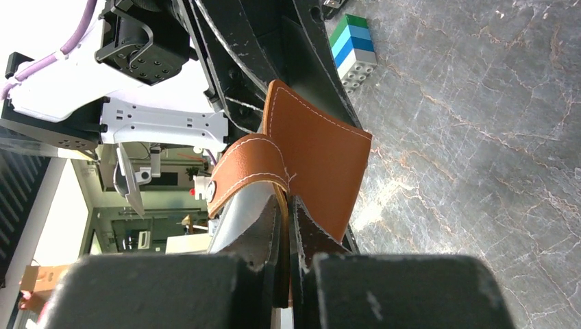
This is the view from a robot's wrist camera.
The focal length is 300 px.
Query: depth from camera for the spot at pixel column 238, row 26
Result: Close to 15.5 centimetres.
Query: Identify whichever of the spot at pixel column 112, row 204 and the spot at pixel column 31, row 176 lies farther from the camera.
Result: The spot at pixel column 112, row 204 is further away.
Query: farther from camera: the spot at pixel column 338, row 195 or the spot at pixel column 437, row 200?
Result: The spot at pixel column 437, row 200, by depth.
Query: Camera distance of the spot at pixel column 64, row 173?
Result: It's about 418.6 centimetres away.
Query: What distance separates the spot at pixel column 238, row 79 from the camera?
Result: It's 19.1 centimetres away.
Query: Give an estimate of the distance between the spot at pixel column 238, row 26 and the spot at pixel column 238, row 79.
Result: Roughly 4.0 centimetres in a straight line.
